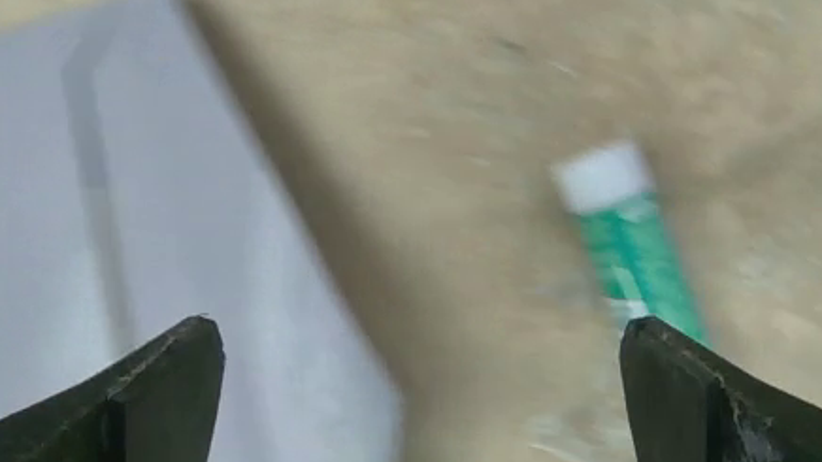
the small white round cap L-R distance from jaws: Right: 4.2 centimeters.
gripper advance to level with the small white round cap: 5.7 centimeters.
